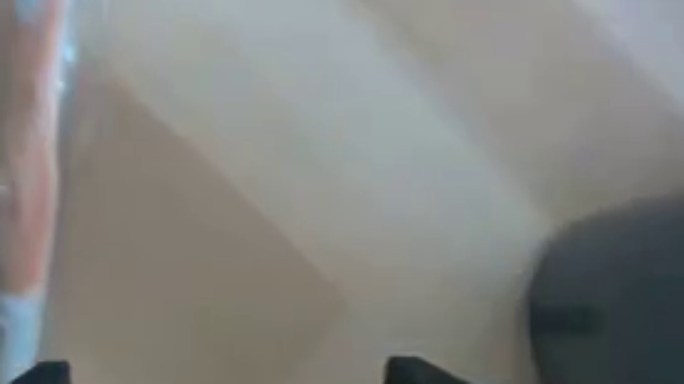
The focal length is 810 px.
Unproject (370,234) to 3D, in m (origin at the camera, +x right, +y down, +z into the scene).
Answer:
(0.005, 0.009, 0.170)

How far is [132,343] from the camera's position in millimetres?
146

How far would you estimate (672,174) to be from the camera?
202 millimetres

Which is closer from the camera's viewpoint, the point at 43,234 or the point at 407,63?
the point at 43,234

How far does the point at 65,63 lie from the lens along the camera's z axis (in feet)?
0.489

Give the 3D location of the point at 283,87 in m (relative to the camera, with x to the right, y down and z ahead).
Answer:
(-0.012, -0.021, 0.167)

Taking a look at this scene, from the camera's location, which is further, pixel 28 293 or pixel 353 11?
pixel 353 11

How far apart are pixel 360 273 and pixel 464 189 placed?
30 mm

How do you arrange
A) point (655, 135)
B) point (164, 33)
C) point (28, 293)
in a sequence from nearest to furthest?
point (28, 293)
point (164, 33)
point (655, 135)

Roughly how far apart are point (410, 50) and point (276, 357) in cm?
7.1

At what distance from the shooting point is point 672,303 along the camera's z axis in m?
0.151

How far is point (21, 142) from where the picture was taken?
0.470ft

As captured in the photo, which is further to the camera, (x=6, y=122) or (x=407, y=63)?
(x=407, y=63)

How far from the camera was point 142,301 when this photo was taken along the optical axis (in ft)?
0.487

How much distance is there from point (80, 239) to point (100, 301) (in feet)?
0.040

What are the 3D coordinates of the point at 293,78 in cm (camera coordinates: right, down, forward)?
(-1.0, -2.3, 16.9)

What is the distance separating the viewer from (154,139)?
155mm

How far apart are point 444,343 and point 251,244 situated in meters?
0.046

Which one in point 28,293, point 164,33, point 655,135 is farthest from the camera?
point 655,135

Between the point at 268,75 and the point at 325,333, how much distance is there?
2.09 inches

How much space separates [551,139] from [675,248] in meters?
0.044

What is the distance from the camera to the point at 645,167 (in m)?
0.200

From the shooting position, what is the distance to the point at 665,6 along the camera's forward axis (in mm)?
209
